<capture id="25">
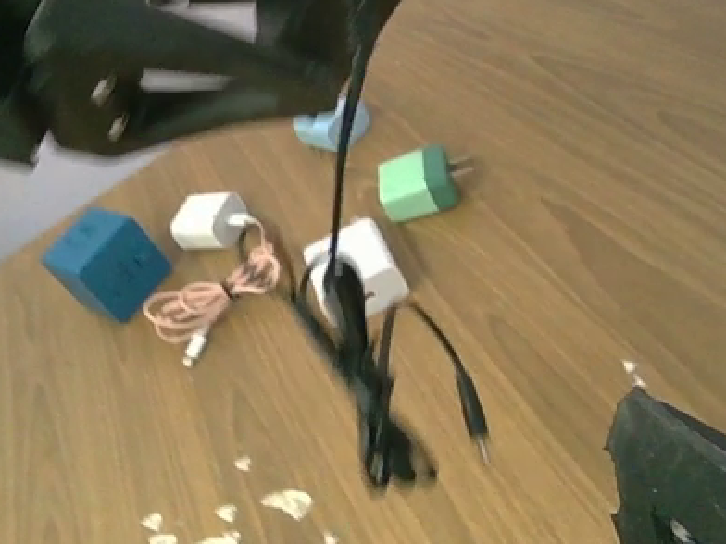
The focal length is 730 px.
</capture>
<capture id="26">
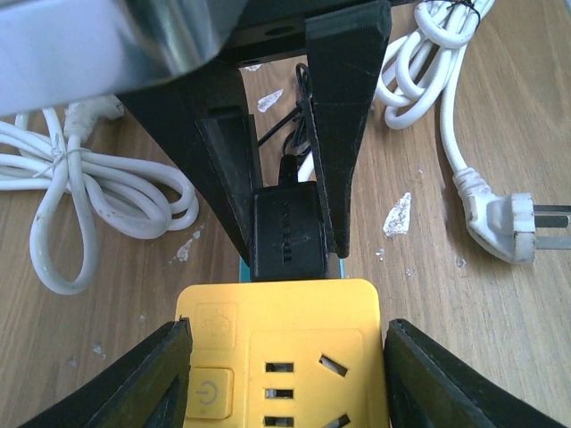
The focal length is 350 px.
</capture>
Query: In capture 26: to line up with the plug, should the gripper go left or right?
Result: right
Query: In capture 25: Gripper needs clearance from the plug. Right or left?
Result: right
